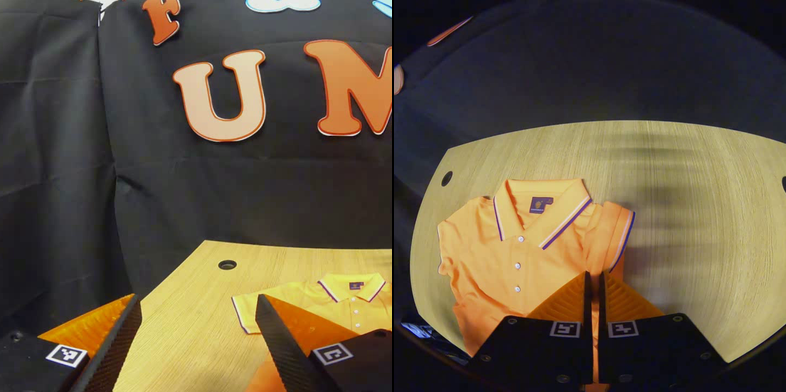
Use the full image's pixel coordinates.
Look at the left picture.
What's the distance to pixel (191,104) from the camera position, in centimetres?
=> 66.7 centimetres.
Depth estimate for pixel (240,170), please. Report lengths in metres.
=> Looks like 0.676 metres.
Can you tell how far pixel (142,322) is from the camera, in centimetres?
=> About 39.1 centimetres from the camera.
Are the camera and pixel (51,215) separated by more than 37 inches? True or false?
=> false
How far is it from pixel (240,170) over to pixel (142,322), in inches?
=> That's roughly 21.1 inches.
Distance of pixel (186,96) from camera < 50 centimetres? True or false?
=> false
